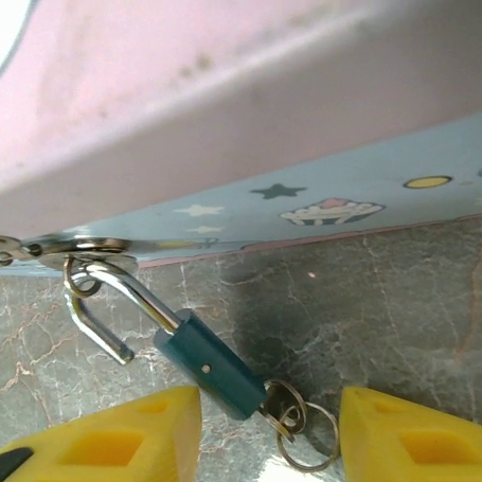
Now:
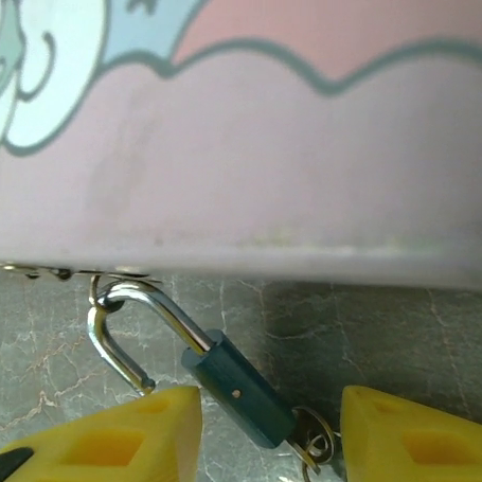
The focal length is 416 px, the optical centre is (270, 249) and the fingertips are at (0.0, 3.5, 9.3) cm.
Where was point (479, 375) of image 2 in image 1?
[404, 297]
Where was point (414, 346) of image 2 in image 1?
[349, 278]
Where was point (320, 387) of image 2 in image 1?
[269, 324]
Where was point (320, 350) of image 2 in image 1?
[268, 291]
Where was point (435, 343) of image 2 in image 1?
[367, 273]
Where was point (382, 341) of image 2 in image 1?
[322, 277]
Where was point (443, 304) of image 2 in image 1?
[373, 237]
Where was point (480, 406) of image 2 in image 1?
[405, 325]
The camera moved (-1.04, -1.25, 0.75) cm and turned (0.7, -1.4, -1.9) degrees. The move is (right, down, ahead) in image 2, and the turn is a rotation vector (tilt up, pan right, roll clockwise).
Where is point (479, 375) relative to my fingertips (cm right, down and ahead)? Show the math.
Same point in image 1: (404, 297)
Lens distortion: small
Corrected for the turn = (404, 297) rotated by (-0.7, 1.4, 1.9) degrees = (414, 307)
Parallax in y = 307 − 375 = -68 px
Pixels from centre = 307 − 249 = 58 px
Depth = (focal length × move down − pixels from centre × move ahead) ÷ parallax = (416 × (-1.25) − 58 × 0.75) ÷ (-68) = (-520 − 43.5) ÷ (-68) = -563.5 ÷ (-68) = 8.3 cm
Right of the camera = (x − centre x) × depth ÷ focal length = (479 − 270) × 8.3 ÷ 416 = 4.2 cm
Down from the camera = (y − centre y) × depth ÷ focal length = (375 − 249) × 8.3 ÷ 416 = 2.5 cm
Offset = (right, down, depth) − fingertips = (4.2, 2.5, 8.3) − (0.0, 3.5, 9.3) = (4.2, -1.0, -1.0) cm
Between the fingers? maybe
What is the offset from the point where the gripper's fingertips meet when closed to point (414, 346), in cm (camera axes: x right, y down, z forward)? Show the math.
Same point in image 1: (349, 278)
Lens distortion: small
Corrected for the turn = (349, 278) rotated by (-0.7, 1.4, 1.9) degrees = (359, 286)
Parallax in y = 286 − 346 = -60 px
Pixels from centre = 286 − 249 = 37 px
Depth = (focal length × move down − pixels from centre × move ahead) ÷ parallax = (416 × (-1.25) − 37 × 0.75) ÷ (-60) = (-520 − 27.75) ÷ (-60) = -547.75 ÷ (-60) = 9.1 cm
Right of the camera = (x − centre x) × depth ÷ focal length = (414 − 270) × 9.1 ÷ 416 = 3.1 cm
Down from the camera = (y − centre y) × depth ÷ focal length = (346 − 249) × 9.1 ÷ 416 = 2.1 cm
Offset = (right, down, depth) − fingertips = (3.1, 2.1, 9.1) − (0.0, 3.5, 9.3) = (3.1, -1.4, -0.2) cm
Between the fingers? maybe
